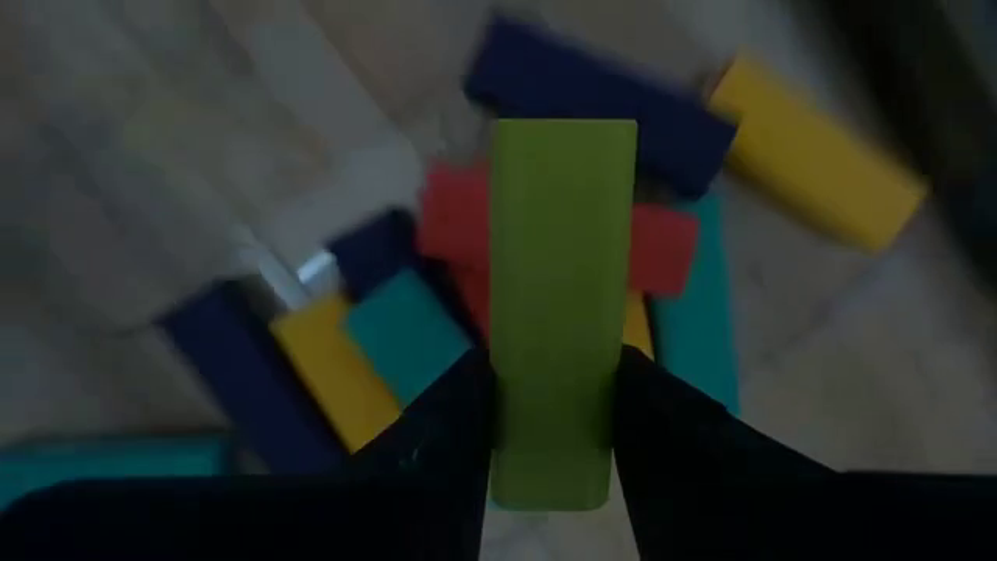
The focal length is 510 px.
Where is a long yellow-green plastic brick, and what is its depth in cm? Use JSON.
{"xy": [561, 296], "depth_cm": 8.8}
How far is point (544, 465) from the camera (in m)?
0.095
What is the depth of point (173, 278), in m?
0.171
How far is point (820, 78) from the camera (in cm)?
16.7
